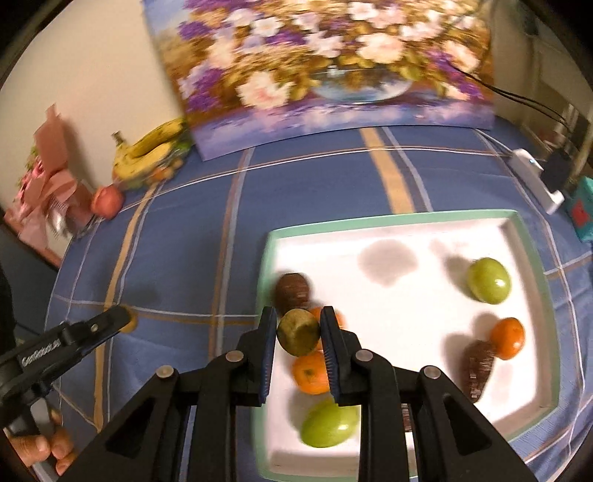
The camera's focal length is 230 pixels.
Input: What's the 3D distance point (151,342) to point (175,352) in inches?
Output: 1.8
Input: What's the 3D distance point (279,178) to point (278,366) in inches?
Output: 9.2
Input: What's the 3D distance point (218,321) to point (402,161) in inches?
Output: 11.9
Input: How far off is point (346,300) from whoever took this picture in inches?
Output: 7.9
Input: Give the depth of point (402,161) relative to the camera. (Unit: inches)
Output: 10.5
